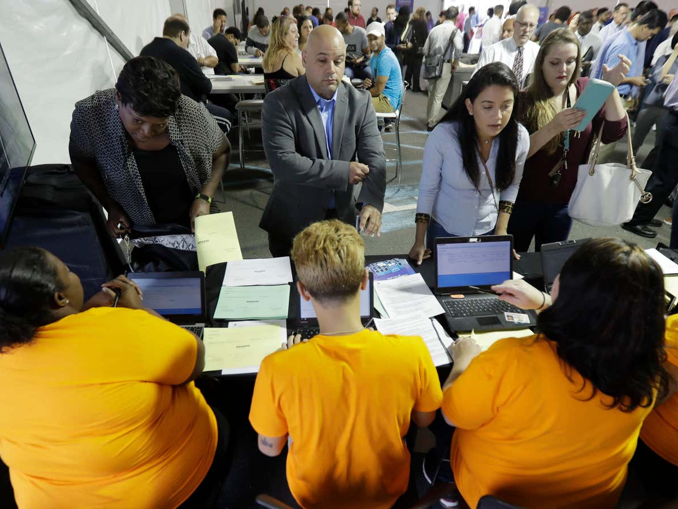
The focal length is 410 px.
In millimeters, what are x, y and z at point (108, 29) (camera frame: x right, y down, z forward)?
(-2056, -2003, 3719)

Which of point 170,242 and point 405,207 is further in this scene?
point 405,207

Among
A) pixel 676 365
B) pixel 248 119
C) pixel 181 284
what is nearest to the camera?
pixel 676 365

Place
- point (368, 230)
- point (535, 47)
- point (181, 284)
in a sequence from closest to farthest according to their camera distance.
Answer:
point (181, 284)
point (368, 230)
point (535, 47)

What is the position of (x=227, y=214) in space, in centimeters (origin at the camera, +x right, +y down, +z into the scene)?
(-47, -17, 175)

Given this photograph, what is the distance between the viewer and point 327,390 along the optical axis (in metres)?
0.93

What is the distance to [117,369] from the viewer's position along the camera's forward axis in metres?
0.97

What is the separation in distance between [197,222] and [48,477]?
0.99 metres

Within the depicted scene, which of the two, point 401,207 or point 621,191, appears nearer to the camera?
point 621,191

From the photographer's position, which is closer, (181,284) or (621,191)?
(181,284)

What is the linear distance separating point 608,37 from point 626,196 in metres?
5.03

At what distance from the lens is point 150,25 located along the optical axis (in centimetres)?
518

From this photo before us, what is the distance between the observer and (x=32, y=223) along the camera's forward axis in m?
1.73

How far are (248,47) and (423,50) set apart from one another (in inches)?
134

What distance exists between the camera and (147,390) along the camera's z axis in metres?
1.03

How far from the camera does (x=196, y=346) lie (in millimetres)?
1188

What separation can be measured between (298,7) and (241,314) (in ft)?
25.6

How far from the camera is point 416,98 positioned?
8.13 m

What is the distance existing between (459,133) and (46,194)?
1.81 m

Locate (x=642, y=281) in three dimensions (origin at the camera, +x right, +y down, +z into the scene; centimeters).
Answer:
(62, 5, 83)

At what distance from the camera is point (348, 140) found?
1991 mm

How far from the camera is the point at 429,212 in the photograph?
1906 millimetres

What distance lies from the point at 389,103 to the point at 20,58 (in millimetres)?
3004
